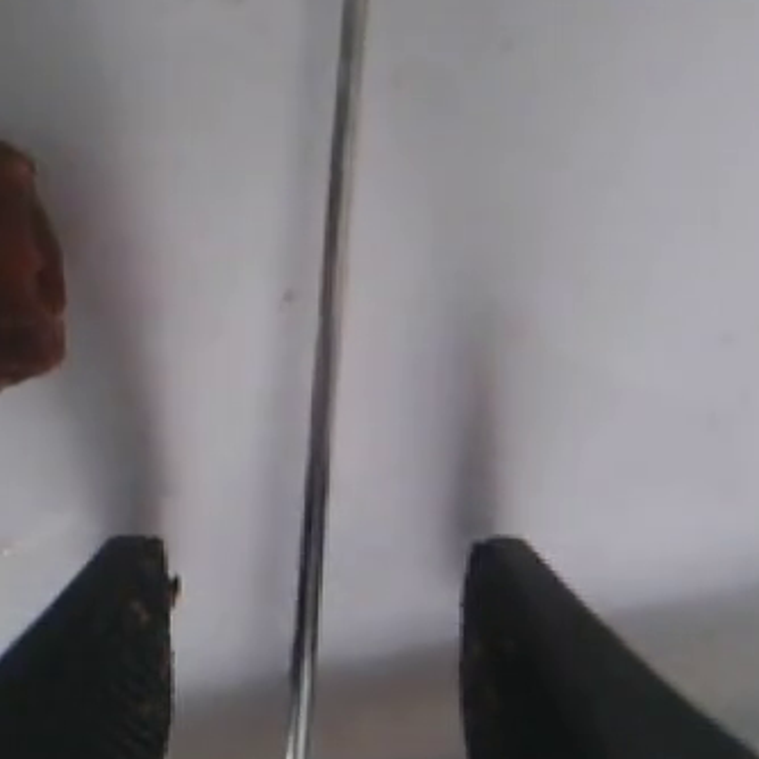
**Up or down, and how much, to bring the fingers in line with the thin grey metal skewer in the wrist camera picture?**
up by 34 mm

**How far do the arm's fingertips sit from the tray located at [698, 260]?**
~57 mm

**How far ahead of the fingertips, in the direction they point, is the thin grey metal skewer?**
~15 mm

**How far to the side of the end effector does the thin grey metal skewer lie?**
right by 4 mm

